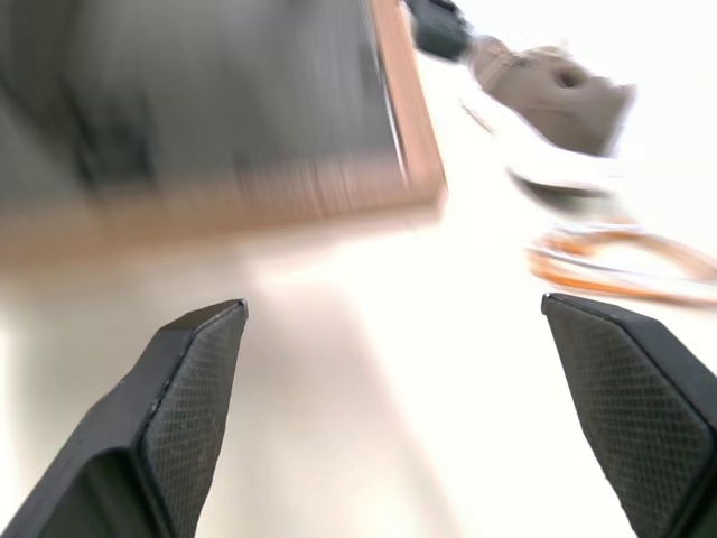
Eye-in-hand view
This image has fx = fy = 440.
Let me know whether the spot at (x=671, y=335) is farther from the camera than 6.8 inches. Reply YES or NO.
NO
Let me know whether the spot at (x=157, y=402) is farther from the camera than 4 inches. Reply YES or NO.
NO
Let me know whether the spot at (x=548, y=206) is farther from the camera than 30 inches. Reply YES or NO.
NO
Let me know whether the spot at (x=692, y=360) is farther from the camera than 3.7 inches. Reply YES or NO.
NO
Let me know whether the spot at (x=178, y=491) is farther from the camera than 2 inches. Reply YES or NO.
YES
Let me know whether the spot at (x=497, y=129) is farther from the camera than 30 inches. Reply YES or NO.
NO
